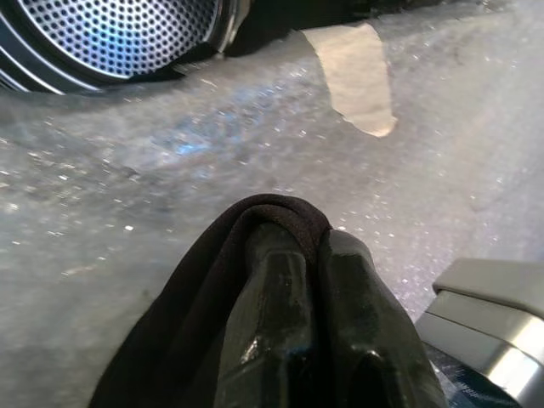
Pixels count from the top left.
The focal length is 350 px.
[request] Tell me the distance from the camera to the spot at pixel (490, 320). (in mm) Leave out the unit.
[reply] 99
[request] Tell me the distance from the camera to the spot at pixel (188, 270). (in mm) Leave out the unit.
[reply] 117
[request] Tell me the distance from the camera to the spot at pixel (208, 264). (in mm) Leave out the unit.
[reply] 112
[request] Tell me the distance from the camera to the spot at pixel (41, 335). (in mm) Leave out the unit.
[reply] 130
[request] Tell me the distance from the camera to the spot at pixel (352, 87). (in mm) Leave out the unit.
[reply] 167
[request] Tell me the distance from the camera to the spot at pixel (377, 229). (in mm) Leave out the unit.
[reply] 190
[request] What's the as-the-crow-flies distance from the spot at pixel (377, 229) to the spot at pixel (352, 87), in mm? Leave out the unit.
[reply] 77
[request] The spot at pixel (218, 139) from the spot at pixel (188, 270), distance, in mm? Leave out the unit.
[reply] 57
